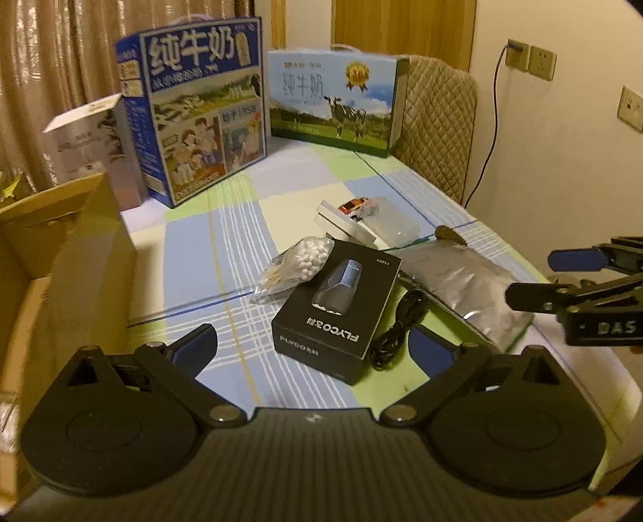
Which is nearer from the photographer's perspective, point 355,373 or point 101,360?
point 101,360

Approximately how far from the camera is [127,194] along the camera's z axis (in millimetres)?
426

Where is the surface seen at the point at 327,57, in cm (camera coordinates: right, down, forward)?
(2.5, -37.8, 48.8)

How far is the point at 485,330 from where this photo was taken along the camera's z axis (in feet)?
0.73

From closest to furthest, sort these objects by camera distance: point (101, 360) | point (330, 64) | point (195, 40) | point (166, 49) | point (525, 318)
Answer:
point (101, 360)
point (525, 318)
point (166, 49)
point (195, 40)
point (330, 64)

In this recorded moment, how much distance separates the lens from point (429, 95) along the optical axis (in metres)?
0.72

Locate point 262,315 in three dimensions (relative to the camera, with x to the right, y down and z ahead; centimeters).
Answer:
(-5.3, 6.2, 30.0)

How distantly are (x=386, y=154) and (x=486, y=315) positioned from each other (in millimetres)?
423

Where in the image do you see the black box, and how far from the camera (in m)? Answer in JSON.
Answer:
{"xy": [336, 309], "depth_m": 0.251}

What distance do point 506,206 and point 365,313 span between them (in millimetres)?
856

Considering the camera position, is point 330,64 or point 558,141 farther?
point 558,141

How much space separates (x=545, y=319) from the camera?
0.28 metres

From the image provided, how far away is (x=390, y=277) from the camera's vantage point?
280 millimetres

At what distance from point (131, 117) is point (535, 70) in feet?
3.18

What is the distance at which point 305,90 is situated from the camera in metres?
0.55

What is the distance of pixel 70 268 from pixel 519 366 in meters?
0.27

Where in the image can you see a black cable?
[398,329]

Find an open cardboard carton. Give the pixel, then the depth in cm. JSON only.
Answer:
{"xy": [72, 257], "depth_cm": 18.2}

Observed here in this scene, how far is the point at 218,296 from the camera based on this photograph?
316 mm

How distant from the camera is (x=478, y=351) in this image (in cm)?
8.4

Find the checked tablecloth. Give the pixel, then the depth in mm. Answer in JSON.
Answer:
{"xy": [225, 241], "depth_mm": 385}
